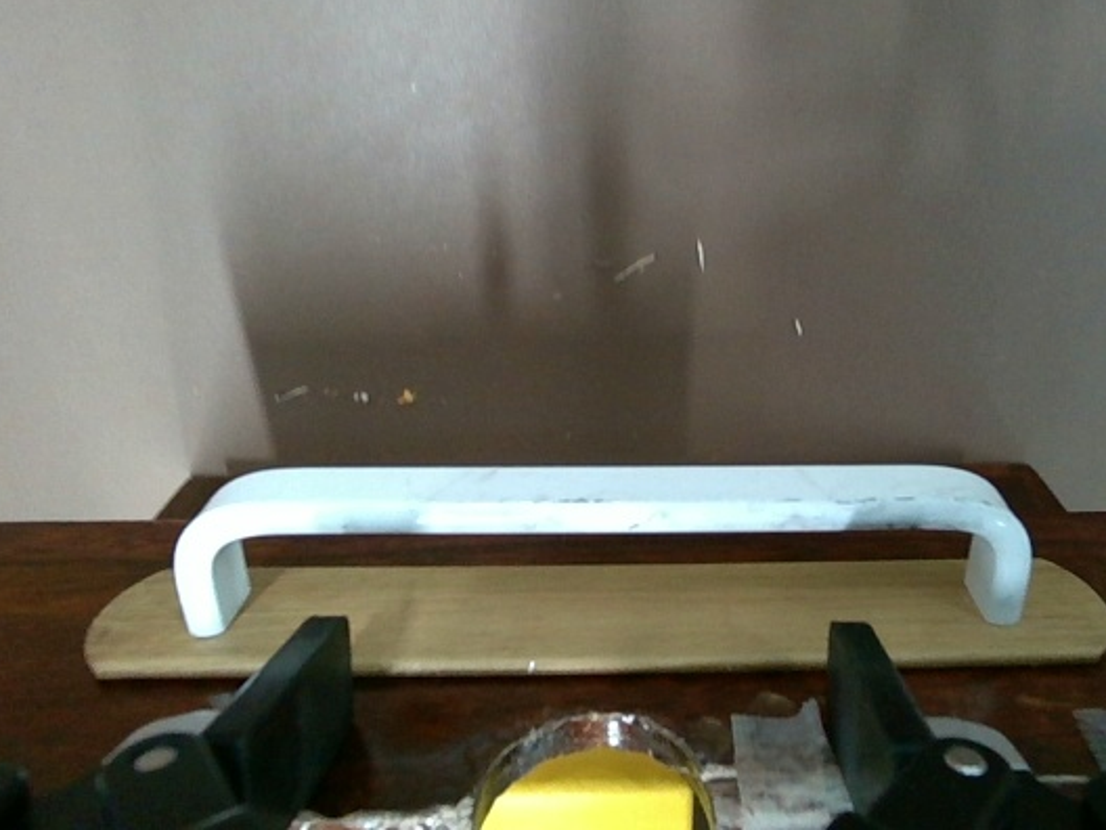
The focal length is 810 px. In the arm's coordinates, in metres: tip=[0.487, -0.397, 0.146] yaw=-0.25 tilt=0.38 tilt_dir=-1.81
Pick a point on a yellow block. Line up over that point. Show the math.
Yellow block: pixel (591, 789)
Going straight down, the gripper lands at: (592, 643)
Error right in the picture ≈ 0.002 m
Error up in the picture ≈ 0.001 m
Picture right, in the arm's axes = (cos(yaw), sin(yaw)) = (cos(-0.25), sin(-0.25)) = (0.969, -0.247)
Picture up, in the arm's axes = (-sin(yaw), cos(yaw)) = (0.247, 0.969)
Move = error right · picture right + error up · picture up = 0.002 · (0.969, -0.247) + 0.001 · (0.247, 0.969) = (0.002, 0.000) m
Target = tip + move = (0.487, -0.397) + (0.002, 0.000) = (0.489, -0.397) m
Distance to move = √(0.002² + 0.000²) = 0.002 m
Already lined up (within 0.02 m)? 0.002 < 0.02, so yes
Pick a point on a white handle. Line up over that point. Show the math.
White handle: pixel (290, 499)
Going straight down, the gripper lands at: (592, 643)
Error right in the picture ≈ -0.064 m
Error up in the picture ≈ 0.023 m
Picture right, in the arm's axes = (cos(yaw), sin(yaw)) = (cos(-0.25), sin(-0.25)) = (0.969, -0.247)
Picture up, in the arm's axes = (-sin(yaw), cos(yaw)) = (0.247, 0.969)
Move = error right · picture right + error up · picture up = -0.064 · (0.969, -0.247) + 0.023 · (0.247, 0.969) = (-0.056, 0.038) m
Target = tip + move = (0.487, -0.397) + (-0.056, 0.038) = (0.431, -0.359) m
Distance to move = √((-0.056)² + 0.038²) = 0.068 m
Already lined up (within 0.02 m)? 0.068 ≥ 0.02, so no
